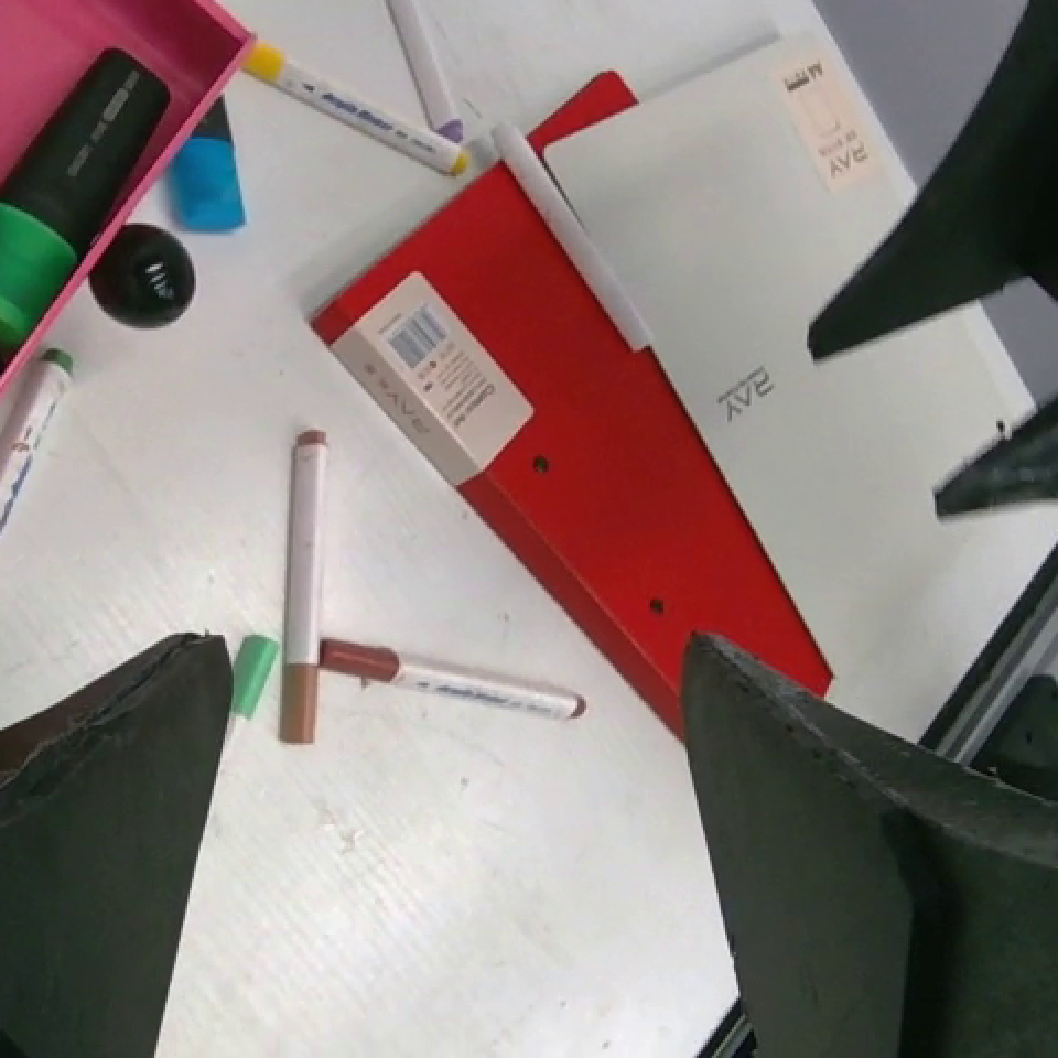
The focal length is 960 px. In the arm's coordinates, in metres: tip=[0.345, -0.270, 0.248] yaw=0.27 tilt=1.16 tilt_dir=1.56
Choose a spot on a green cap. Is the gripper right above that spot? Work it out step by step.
Green cap: pixel (9, 270)
Spot straight below the gripper: (119, 697)
Gap right in the picture ≈ -0.057 m
Gap up in the picture ≈ 0.110 m
Picture right, in the arm's axes = (cos(yaw), sin(yaw)) = (cos(0.27), sin(0.27)) = (0.964, 0.267)
Picture up, in the arm's axes = (-sin(yaw), cos(yaw)) = (-0.267, 0.964)
Move = gap right · picture right + gap up · picture up = -0.057 · (0.964, 0.267) + 0.110 · (-0.267, 0.964) = (-0.084, 0.091) m
New position = tip + move = (0.345, -0.270) + (-0.084, 0.091) = (0.261, -0.179) m
Distance to move = √((-0.084)² + 0.091²) = 0.124 m
Lined up (within 0.02 m)? 0.124 ≥ 0.02, so no
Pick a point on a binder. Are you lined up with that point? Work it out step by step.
Binder: pixel (470, 331)
Spot straight below the gripper: (119, 697)
Gap right in the picture ≈ 0.129 m
Gap up in the picture ≈ 0.158 m
Picture right, in the arm's axes = (cos(yaw), sin(yaw)) = (cos(0.27), sin(0.27)) = (0.964, 0.267)
Picture up, in the arm's axes = (-sin(yaw), cos(yaw)) = (-0.267, 0.964)
Move = gap right · picture right + gap up · picture up = 0.129 · (0.964, 0.267) + 0.158 · (-0.267, 0.964) = (0.082, 0.187) m
New position = tip + move = (0.345, -0.270) + (0.082, 0.187) = (0.427, -0.083) m
Distance to move = √(0.082² + 0.187²) = 0.204 m
Lined up (within 0.02 m)? 0.204 ≥ 0.02, so no
